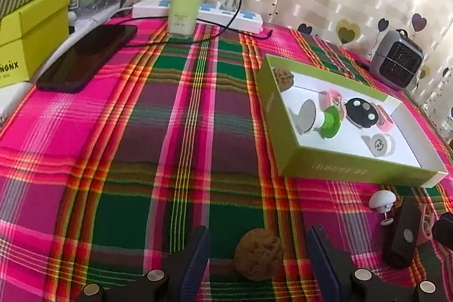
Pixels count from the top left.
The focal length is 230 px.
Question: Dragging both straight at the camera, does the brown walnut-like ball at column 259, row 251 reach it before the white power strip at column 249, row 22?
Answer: yes

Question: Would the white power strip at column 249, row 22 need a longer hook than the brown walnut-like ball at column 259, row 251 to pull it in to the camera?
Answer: yes

